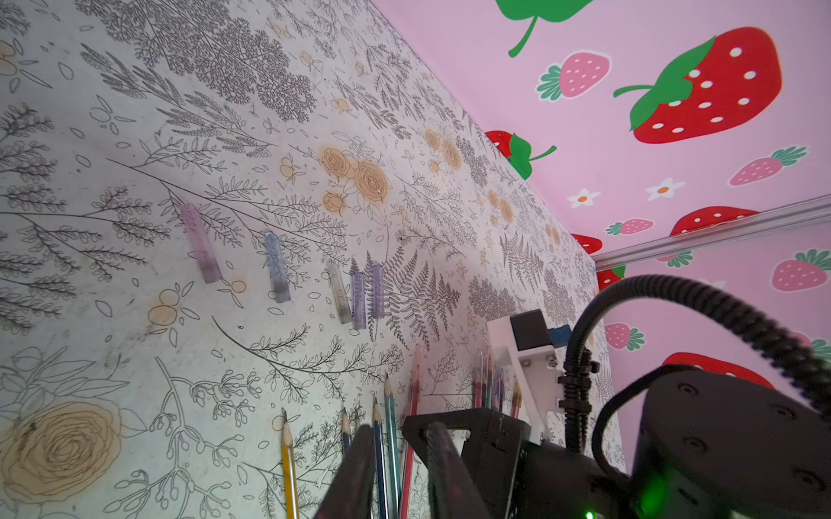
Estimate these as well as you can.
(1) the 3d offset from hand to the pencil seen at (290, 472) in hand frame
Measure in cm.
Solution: left by 7.4 cm, then down by 10.5 cm, then forward by 4.9 cm
